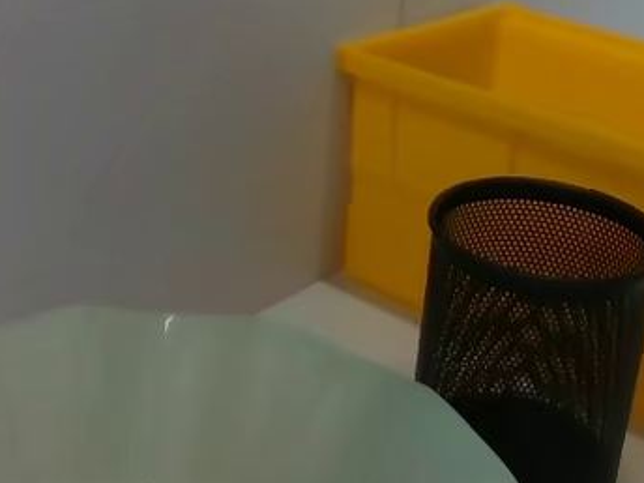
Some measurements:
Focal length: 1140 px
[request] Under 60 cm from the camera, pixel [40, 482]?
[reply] yes
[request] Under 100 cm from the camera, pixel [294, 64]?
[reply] yes
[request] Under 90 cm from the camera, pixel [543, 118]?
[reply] yes
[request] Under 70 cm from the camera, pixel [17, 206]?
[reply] yes
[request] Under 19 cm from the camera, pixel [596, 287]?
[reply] no
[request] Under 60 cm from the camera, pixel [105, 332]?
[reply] yes
